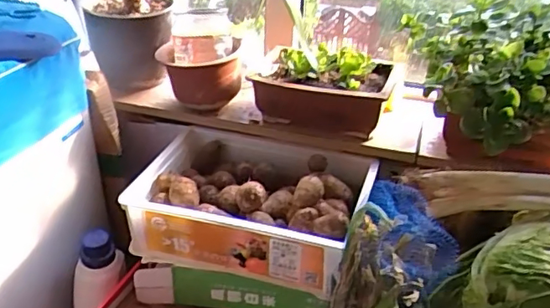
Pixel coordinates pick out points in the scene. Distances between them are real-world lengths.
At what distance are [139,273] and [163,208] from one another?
0.131 m

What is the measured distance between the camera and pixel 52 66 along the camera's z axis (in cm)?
86.0

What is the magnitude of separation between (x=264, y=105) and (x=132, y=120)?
27.4 centimetres

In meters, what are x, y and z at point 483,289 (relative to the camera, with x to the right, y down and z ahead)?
(0.276, 0.179, 0.735)

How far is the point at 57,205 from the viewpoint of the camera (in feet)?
2.984

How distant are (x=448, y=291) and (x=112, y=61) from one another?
749mm

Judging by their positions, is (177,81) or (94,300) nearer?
(94,300)

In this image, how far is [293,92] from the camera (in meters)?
0.993

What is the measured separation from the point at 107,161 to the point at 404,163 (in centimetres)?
55.0

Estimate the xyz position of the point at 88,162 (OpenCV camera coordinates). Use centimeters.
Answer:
(-34.1, 1.6, 101.4)

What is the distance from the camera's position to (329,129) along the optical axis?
3.309 feet

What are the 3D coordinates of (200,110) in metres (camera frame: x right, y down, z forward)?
(-0.141, -0.082, 1.054)

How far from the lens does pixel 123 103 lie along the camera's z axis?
1109 millimetres

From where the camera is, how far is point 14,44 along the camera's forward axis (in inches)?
31.28

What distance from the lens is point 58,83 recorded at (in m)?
0.883

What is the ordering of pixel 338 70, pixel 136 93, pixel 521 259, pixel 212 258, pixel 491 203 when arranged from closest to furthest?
1. pixel 521 259
2. pixel 491 203
3. pixel 212 258
4. pixel 338 70
5. pixel 136 93

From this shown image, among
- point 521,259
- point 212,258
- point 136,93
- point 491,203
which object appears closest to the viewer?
point 521,259

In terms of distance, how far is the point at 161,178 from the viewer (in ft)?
3.094

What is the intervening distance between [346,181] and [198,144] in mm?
302

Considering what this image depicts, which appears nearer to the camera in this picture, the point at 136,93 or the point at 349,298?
the point at 349,298

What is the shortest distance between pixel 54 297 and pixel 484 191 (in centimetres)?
71.8

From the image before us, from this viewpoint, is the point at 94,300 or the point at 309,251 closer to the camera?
the point at 309,251

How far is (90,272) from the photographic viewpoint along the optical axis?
0.948 m
